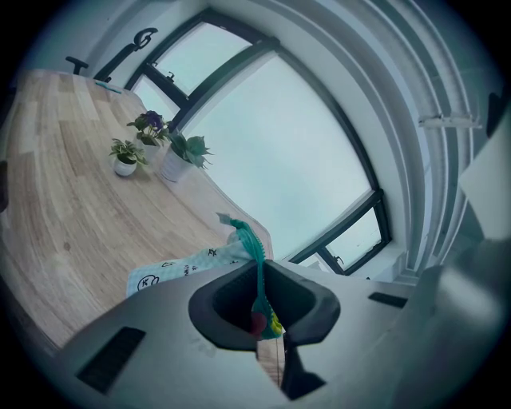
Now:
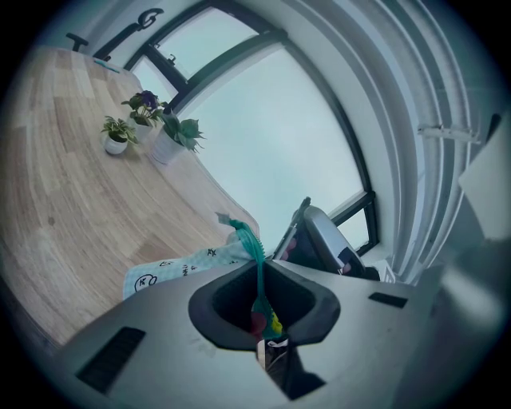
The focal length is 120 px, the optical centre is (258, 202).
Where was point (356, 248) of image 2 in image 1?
[369, 247]
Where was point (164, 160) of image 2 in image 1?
[173, 178]
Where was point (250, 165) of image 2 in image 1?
[256, 175]
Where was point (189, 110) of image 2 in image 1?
[192, 125]
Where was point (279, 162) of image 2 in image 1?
[285, 169]
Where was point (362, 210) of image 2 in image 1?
[371, 209]
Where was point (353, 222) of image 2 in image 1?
[363, 222]
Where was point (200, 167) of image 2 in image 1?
[208, 181]
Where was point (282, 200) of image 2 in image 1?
[290, 206]
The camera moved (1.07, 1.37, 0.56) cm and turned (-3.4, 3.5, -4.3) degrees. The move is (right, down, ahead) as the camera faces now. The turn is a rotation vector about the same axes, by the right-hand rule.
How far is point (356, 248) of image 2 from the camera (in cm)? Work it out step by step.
Same point in image 1: (369, 247)
Lens distortion: too large to triangulate
Estimated depth ≈ 135.5 cm
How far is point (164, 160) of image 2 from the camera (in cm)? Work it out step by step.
Same point in image 1: (173, 178)
Lens distortion: too large to triangulate
Estimated depth ≈ 31.8 cm
